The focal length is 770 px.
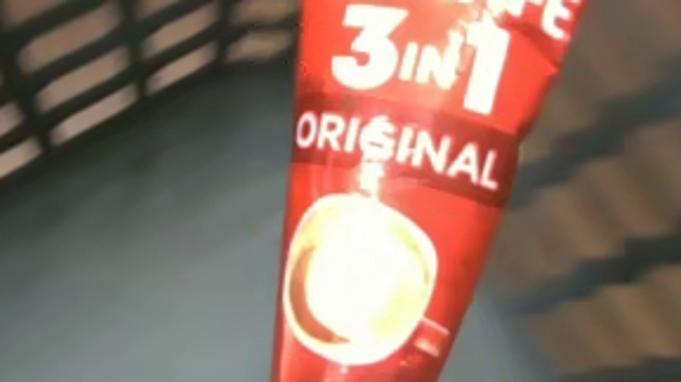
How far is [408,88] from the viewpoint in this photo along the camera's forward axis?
78mm

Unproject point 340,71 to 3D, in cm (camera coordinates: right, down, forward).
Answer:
(0.0, -1.2, 7.9)

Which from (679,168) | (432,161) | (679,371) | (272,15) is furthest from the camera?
(272,15)

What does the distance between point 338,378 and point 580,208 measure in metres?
0.161

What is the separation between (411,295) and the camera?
8.0cm

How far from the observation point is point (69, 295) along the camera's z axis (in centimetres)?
26.0

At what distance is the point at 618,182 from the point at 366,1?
149 millimetres

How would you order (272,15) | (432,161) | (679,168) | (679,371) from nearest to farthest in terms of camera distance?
(432,161) < (679,168) < (679,371) < (272,15)

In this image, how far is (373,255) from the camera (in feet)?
0.261

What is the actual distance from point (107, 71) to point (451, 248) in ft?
0.589

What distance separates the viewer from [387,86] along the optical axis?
78 millimetres

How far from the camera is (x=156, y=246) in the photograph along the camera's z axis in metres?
0.271

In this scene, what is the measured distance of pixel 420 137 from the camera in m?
0.078

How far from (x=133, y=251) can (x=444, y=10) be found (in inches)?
8.39

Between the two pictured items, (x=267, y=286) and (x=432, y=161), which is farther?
(x=267, y=286)

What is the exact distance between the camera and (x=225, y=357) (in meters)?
0.265

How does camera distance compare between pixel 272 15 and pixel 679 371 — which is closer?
pixel 679 371

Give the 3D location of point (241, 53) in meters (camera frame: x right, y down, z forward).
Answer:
(-0.034, -0.047, 0.271)

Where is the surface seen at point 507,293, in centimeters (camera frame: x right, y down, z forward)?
(6.1, 3.8, 27.9)

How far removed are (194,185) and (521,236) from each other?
0.117 meters

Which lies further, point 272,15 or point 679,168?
point 272,15

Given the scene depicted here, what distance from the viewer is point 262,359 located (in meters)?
0.267

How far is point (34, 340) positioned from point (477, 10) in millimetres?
222
